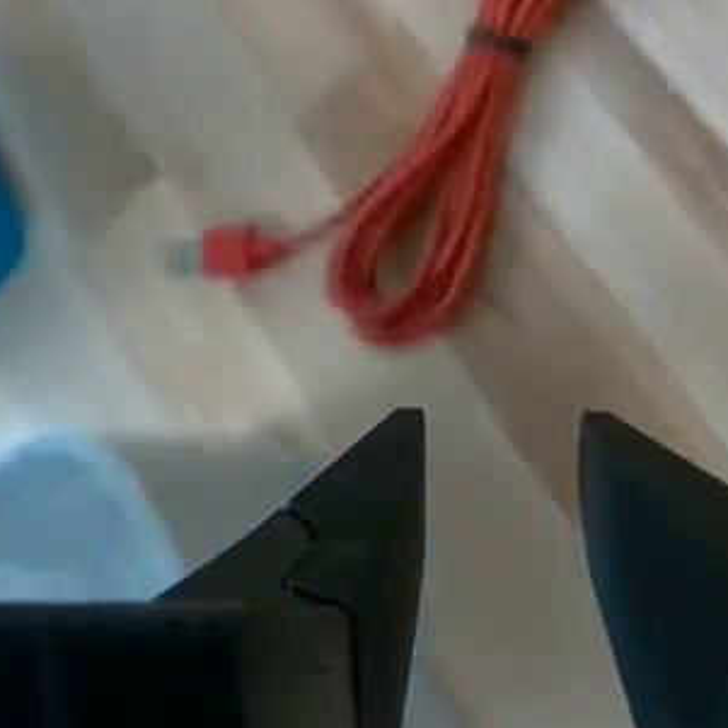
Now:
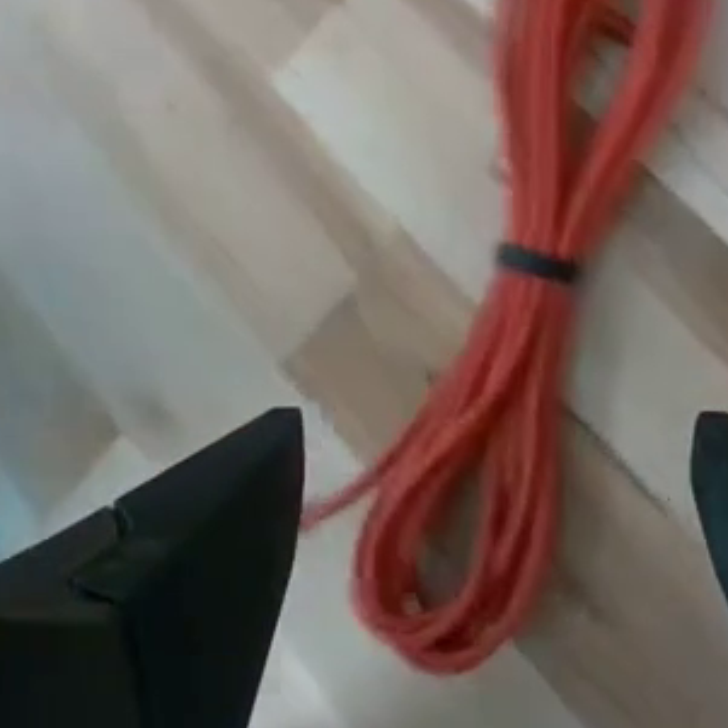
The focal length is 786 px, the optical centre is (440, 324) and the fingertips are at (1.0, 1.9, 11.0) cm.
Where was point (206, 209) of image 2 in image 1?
out of view
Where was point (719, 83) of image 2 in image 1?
out of view
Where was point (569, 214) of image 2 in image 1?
[521, 4]
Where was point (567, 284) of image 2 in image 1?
[515, 58]
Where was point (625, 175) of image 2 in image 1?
out of view
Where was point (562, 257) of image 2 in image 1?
[512, 35]
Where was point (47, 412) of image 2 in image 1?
[98, 153]
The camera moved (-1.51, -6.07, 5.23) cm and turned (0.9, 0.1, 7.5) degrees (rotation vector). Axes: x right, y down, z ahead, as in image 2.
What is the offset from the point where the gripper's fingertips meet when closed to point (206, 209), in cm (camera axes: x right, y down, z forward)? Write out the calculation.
Same point in image 1: out of view, so can't triangulate
Depth by eye: about 19.3 cm
Right of the camera = (x - centre x) * depth / focal length = (206 - 440) * 19.3 / 786 = -5.7 cm
Down from the camera = (y - centre y) * depth / focal length = (209 - 324) * 19.3 / 786 = -2.8 cm
From the fingertips = (right, down, depth) - fingertips = (-5.7, -2.8, 19.3) - (1.0, 1.9, 11.0) = (-6.7, -4.7, 8.3) cm
If I closed now, would that point be between the fingertips? no
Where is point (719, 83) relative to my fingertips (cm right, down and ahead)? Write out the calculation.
Same point in image 1: out of view, so can't triangulate
Depth by eye: about 15.5 cm
Right of the camera = (x - centre x) * depth / focal length = (719 - 440) * 15.5 / 786 = 5.5 cm
Down from the camera = (y - centre y) * depth / focal length = (83 - 324) * 15.5 / 786 = -4.8 cm
From the fingertips = (right, down, depth) - fingertips = (5.5, -4.8, 15.5) - (1.0, 1.9, 11.0) = (4.5, -6.7, 4.5) cm
If I closed now, would that point be between the fingertips? no
